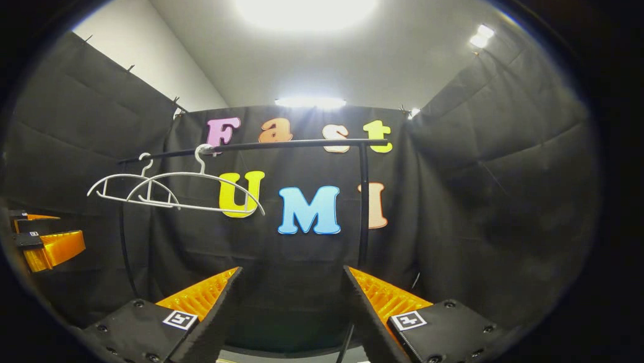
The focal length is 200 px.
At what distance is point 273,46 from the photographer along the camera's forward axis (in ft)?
6.222

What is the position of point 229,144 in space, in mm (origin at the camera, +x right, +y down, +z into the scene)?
(-619, -295, 1223)

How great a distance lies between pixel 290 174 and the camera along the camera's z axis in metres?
1.133

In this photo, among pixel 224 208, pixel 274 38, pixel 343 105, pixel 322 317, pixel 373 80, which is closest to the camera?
pixel 322 317

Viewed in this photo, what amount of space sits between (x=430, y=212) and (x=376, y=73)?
2.448 m

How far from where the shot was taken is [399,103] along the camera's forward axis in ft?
9.788

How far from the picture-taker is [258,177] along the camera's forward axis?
1127 mm

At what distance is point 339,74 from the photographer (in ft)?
8.110

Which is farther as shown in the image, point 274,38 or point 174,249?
point 274,38

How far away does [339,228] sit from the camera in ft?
3.308

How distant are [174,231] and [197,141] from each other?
0.738 m

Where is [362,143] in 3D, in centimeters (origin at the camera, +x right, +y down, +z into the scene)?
(8.7, -9.2, 41.1)

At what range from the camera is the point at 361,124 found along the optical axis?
1254 millimetres

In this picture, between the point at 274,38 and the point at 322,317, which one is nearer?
the point at 322,317

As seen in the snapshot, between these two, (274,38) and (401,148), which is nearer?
(401,148)

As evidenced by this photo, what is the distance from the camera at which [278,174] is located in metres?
1.134

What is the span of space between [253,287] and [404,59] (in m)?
3.118

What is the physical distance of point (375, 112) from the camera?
129.1cm

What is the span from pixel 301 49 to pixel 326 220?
2350 mm

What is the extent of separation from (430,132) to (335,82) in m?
2.222

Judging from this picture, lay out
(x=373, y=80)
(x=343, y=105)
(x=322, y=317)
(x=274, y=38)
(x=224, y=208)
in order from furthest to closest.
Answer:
(x=373, y=80) → (x=274, y=38) → (x=343, y=105) → (x=224, y=208) → (x=322, y=317)

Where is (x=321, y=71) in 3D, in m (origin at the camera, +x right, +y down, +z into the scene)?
(0.047, -1.756, 2.409)

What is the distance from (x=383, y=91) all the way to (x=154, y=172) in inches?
124.53
